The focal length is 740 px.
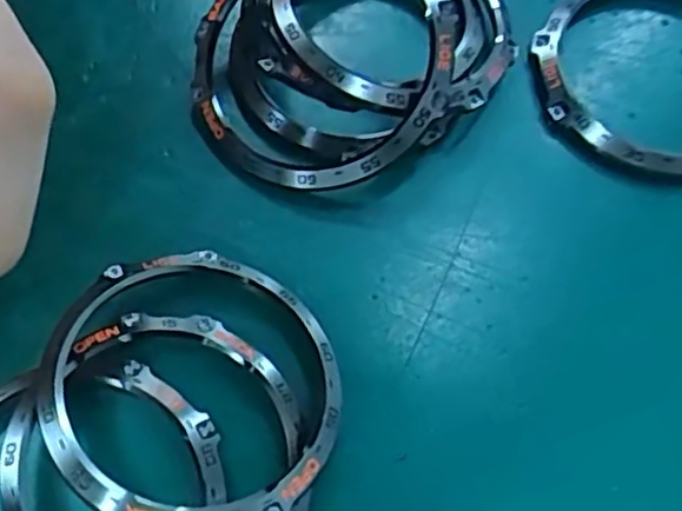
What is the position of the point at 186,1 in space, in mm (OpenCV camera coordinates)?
(-47, -76, 222)

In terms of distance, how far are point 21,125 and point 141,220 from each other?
3.2 cm

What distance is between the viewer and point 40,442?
10.4 cm

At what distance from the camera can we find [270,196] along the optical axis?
5.35 inches

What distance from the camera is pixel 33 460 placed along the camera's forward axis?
0.340 feet

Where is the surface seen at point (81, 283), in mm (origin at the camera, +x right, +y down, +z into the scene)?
(-45, 5, 124)

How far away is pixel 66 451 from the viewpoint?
103 mm

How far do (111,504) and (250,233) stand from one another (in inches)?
2.09

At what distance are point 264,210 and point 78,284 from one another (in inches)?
1.40

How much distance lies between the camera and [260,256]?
0.131 meters

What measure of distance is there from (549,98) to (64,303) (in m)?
0.098

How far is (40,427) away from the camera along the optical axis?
105 millimetres

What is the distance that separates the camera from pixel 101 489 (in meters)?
0.101

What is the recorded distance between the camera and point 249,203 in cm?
13.5

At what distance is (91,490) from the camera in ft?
0.333

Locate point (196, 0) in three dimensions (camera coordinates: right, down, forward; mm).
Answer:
(-44, -75, 220)
